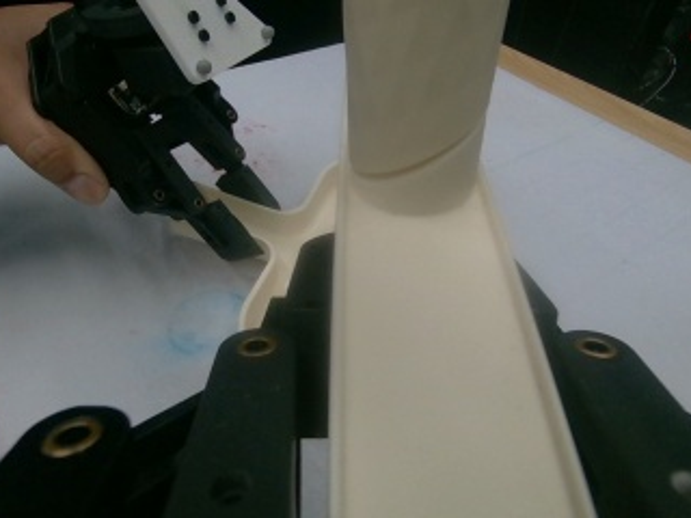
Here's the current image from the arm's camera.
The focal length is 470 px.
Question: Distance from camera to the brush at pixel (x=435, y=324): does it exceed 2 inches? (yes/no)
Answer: Yes

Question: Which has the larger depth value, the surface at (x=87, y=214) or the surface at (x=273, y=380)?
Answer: The surface at (x=87, y=214)

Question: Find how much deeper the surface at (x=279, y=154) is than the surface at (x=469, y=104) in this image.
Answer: Roughly 11.3 inches

